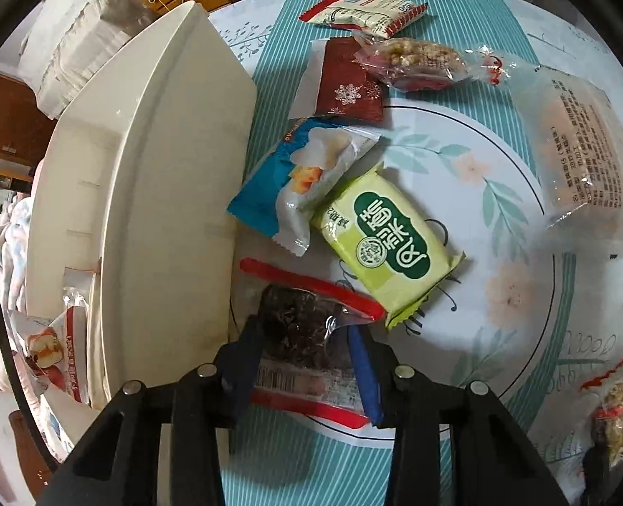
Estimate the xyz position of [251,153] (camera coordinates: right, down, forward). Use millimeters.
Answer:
(-38, -64, 154)

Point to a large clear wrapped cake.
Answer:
[583, 154]

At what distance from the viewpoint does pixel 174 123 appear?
0.090m

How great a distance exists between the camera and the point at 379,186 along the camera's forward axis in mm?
110

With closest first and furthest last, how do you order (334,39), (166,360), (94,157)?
(166,360)
(334,39)
(94,157)

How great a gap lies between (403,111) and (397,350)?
132 millimetres

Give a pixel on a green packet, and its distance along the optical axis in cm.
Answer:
(387, 242), 10.8 cm

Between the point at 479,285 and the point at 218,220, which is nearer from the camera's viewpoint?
the point at 479,285

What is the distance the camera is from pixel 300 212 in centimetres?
11.3

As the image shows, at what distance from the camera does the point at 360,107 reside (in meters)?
0.125

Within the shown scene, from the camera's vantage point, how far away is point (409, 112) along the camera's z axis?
0.125m

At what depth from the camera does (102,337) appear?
0.207 ft

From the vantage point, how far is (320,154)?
11.6cm

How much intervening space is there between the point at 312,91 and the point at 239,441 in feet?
0.762

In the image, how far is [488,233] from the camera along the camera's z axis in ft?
0.356

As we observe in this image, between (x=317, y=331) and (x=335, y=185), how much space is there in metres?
0.073

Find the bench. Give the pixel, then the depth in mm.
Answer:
(295, 467), 127 mm

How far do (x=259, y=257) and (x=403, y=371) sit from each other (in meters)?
0.098

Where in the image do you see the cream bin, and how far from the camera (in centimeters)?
(165, 208), 9.3 centimeters

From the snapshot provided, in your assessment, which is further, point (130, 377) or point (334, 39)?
point (334, 39)

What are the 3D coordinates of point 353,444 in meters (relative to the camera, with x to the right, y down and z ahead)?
(0.026, 0.111, 0.118)
